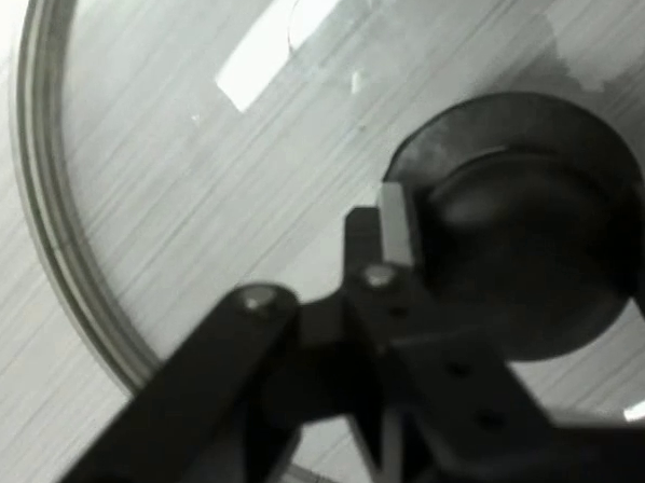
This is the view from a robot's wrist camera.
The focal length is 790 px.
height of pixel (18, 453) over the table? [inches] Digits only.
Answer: 0.0
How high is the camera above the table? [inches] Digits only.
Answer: 7.7
